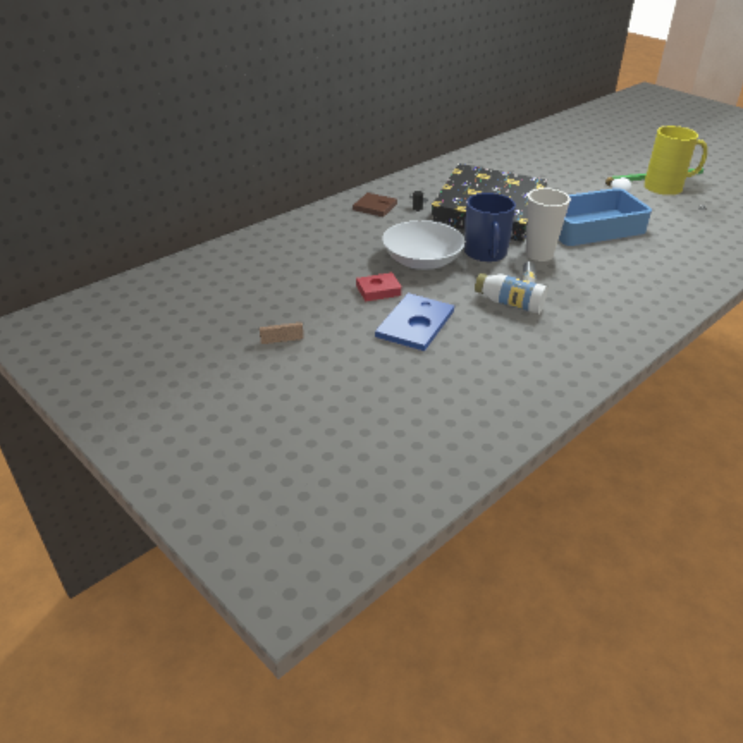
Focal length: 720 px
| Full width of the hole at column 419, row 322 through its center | 3.4 cm |
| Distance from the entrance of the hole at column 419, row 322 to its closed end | 0.9 cm |
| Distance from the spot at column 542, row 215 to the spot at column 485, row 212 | 9.3 cm |
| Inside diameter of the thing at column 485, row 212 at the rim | 7.6 cm |
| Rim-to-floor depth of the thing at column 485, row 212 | 8.4 cm |
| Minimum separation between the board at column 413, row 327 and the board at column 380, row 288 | 1.3 cm |
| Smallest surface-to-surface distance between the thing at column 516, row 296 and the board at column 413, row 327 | 5.0 cm |
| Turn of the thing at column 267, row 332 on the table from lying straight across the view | 13 degrees |
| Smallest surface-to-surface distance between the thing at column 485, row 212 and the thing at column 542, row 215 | 2.0 cm |
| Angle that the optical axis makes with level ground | 38 degrees |
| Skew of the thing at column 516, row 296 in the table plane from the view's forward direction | 62 degrees |
